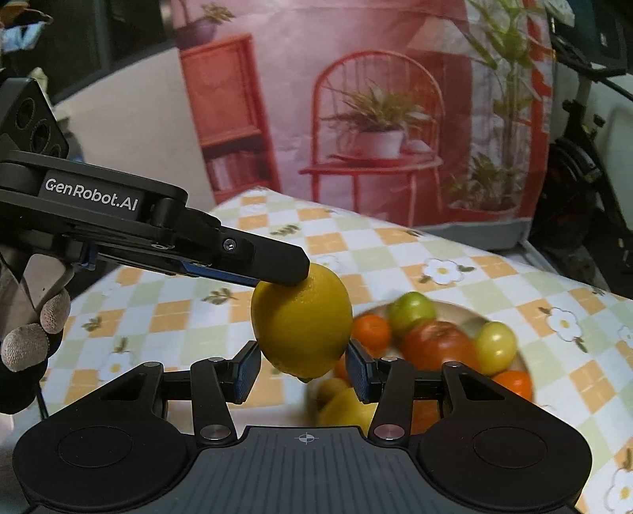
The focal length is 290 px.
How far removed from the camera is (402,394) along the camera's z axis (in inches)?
2.88

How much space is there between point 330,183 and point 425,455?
0.884 m

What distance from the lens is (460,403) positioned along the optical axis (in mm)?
63

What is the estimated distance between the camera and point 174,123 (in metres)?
0.961

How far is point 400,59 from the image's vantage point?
629 millimetres

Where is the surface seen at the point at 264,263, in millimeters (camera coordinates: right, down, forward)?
(-16, -5, 119)

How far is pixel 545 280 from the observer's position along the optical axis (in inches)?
12.03

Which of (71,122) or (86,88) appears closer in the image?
(86,88)

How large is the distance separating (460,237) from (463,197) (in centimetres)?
16.6

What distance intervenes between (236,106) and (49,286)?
2.509ft

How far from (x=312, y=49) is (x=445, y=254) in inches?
25.24

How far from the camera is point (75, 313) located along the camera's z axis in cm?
37.5

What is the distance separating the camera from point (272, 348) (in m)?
0.128

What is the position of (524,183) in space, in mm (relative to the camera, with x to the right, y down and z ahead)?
(845, -357, 853)

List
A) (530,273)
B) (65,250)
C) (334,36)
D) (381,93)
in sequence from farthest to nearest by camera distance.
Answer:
(381,93) > (334,36) > (530,273) > (65,250)

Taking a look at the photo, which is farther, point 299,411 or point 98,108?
point 98,108

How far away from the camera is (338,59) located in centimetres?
63.4
